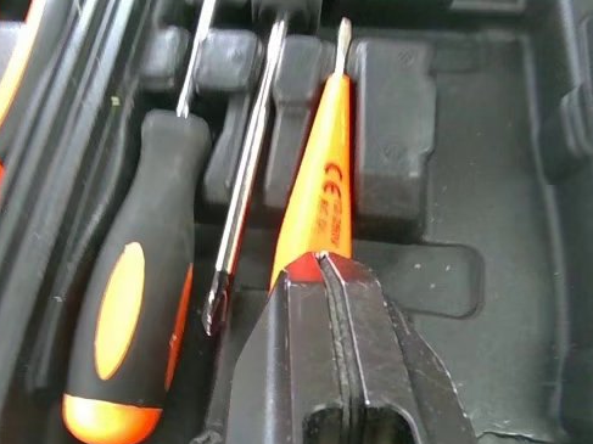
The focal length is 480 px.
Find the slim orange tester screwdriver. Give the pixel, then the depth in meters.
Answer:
(318, 189), 0.108 meters

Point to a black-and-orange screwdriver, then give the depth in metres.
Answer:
(129, 318), 0.103 metres

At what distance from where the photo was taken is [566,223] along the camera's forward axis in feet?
0.39

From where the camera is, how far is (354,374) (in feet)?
0.21

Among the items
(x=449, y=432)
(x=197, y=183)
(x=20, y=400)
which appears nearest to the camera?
(x=449, y=432)

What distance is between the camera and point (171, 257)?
11.0cm

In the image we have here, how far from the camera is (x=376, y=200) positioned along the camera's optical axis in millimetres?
115

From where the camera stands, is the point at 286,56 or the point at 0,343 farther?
the point at 286,56

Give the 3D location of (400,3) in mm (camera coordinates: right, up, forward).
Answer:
(30, 64, 143)

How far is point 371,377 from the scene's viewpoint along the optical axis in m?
0.07

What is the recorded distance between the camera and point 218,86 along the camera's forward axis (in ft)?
0.42

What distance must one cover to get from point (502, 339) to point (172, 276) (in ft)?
0.26

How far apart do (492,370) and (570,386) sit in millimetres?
16

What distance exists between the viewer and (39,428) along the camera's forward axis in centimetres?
10.1

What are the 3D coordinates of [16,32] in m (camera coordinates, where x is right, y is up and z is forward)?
(-0.084, 0.057, 0.144)

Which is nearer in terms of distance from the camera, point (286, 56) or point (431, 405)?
point (431, 405)

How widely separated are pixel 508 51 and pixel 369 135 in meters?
0.06

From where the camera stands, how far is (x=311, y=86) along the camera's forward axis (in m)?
0.13

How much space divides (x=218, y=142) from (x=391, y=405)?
0.09 m
